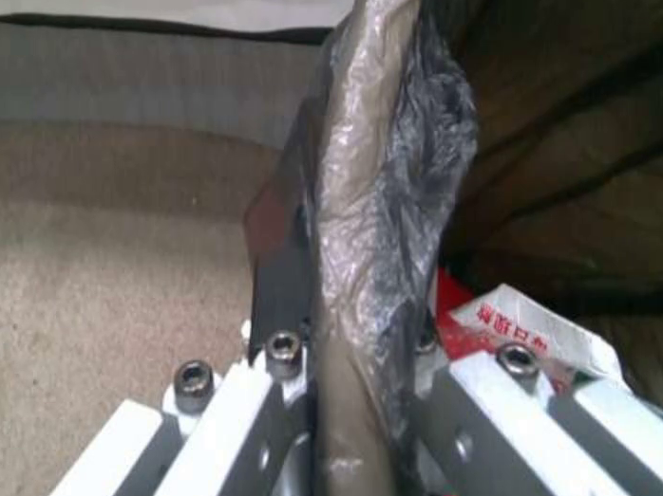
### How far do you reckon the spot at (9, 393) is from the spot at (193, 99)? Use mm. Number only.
324

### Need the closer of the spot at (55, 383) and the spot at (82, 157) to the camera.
spot at (55, 383)

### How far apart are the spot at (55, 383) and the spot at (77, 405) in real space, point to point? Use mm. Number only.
32

